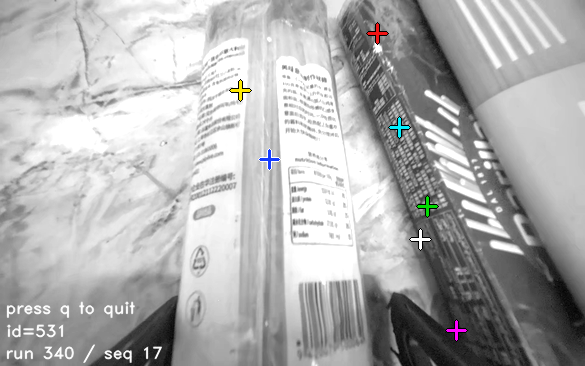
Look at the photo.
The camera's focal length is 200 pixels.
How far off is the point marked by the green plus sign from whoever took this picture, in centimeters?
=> 9.6
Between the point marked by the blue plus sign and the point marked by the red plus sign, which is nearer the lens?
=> point marked by the blue plus sign
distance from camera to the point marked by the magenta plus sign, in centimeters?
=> 9.3
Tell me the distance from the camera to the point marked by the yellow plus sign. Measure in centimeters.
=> 9.8
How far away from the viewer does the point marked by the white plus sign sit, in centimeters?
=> 10.7
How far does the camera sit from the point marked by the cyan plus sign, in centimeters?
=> 10.7
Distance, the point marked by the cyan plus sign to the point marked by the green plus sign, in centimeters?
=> 4.0
